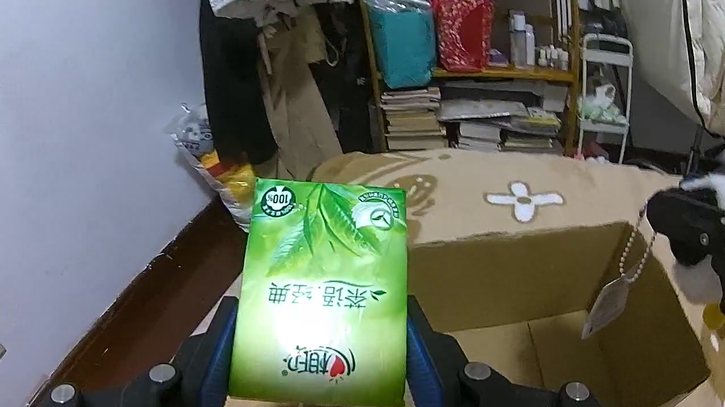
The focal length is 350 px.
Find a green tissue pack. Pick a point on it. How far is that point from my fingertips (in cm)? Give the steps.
Where the fingertips would meet: pixel (318, 305), depth ≈ 13.1 cm
Green tissue pack: pixel (320, 287), depth ≈ 10.2 cm
Forward = object depth - fingertip depth = 10.2 - 13.1 = -2.9 cm
Right of the fingertips ≈ 0.1 cm
Down from the fingertips ≈ -1.3 cm
Total distance = √(forward² + right² + down²) = √((-2.9)² + 0.1² + (-1.3)²) = 3.2 cm
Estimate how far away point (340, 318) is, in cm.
9.7
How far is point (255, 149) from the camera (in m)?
1.073
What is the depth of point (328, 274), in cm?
10.4
